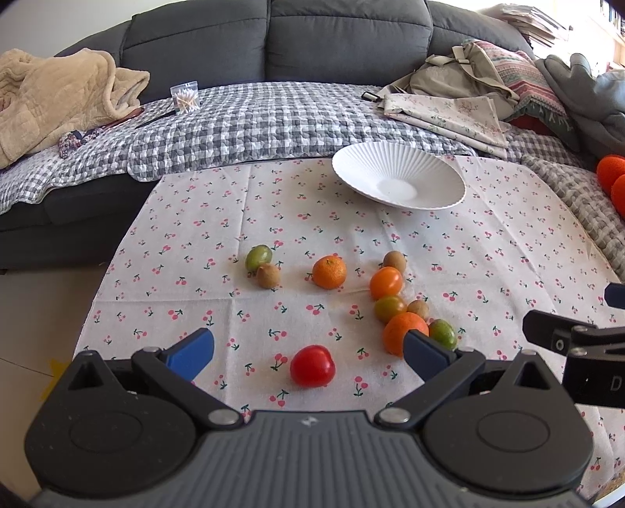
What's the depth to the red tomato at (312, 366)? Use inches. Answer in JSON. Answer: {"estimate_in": 9.0}
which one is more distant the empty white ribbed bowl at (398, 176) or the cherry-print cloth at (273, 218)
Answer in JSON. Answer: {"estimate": "empty white ribbed bowl"}
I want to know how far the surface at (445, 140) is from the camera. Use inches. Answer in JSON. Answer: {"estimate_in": 21.2}
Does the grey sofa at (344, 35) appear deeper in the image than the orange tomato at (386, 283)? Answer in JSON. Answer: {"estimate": true}
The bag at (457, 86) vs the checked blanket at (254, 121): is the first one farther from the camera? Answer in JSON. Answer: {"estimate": true}
